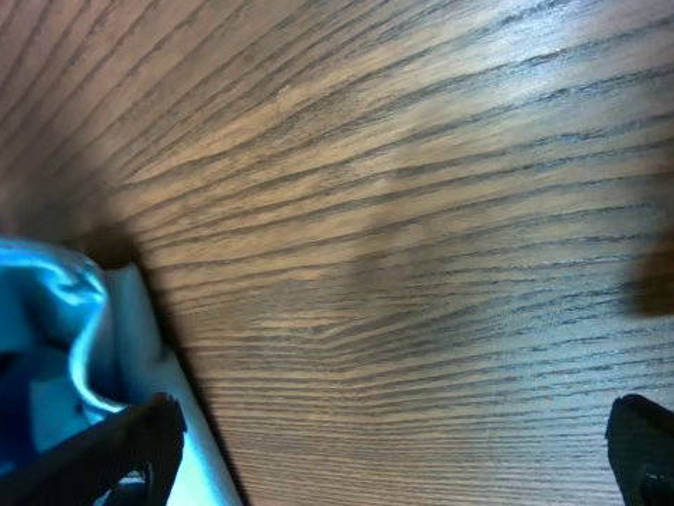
| the cloth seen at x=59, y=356 z distance from camera | 20.3 centimeters. |
| sideways alignment to the cloth | 15.1 centimeters left. |
